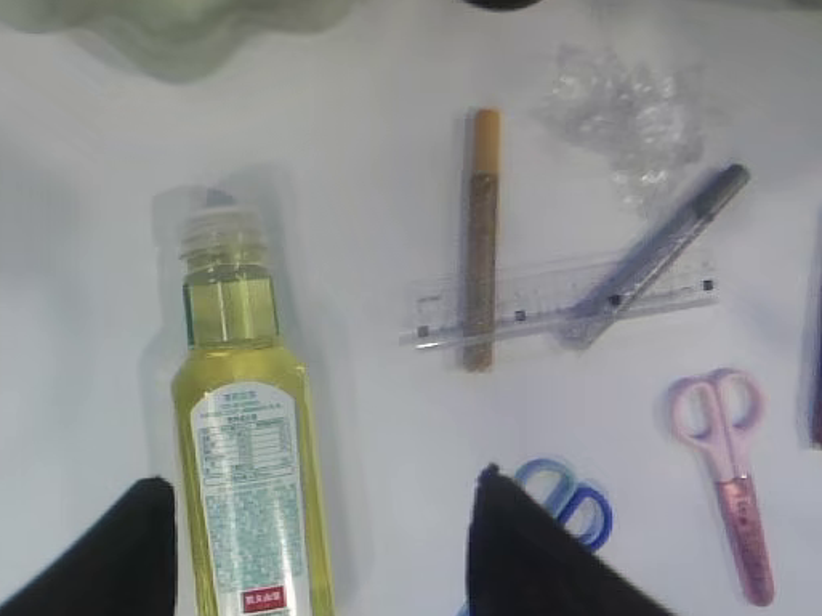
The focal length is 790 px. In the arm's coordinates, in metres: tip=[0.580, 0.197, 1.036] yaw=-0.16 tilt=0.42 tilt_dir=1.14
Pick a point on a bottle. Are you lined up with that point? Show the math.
Bottle: at (253, 480)
Spot straight below the gripper: (257, 417)
Gap right in the picture ≈ -0.001 m
Gap up in the picture ≈ -0.025 m
Picture right, in the arm's axes = (cos(yaw), sin(yaw)) = (cos(-0.16), sin(-0.16)) = (0.987, -0.159)
Picture up, in the arm's axes = (-sin(yaw), cos(yaw)) = (0.159, 0.987)
Move = gap right * picture right + gap up * picture up = -0.001 * (0.987, -0.159) + (-0.025) * (0.159, 0.987) = (-0.005, -0.025) m
New position = tip + move = (0.580, 0.197) + (-0.005, -0.025) = (0.575, 0.172) m
Distance to move = sqrt((-0.005)^2 + (-0.025)^2) = 0.025 m
Lined up (within 0.02 m)? 0.025 >= 0.02, so no
